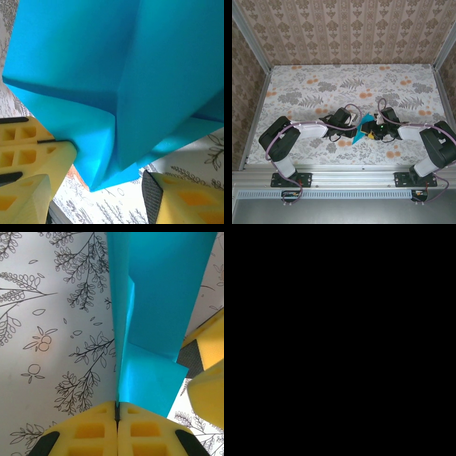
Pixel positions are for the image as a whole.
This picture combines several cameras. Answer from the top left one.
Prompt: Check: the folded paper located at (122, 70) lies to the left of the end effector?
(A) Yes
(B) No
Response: B

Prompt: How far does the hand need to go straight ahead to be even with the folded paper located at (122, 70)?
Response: 12 mm

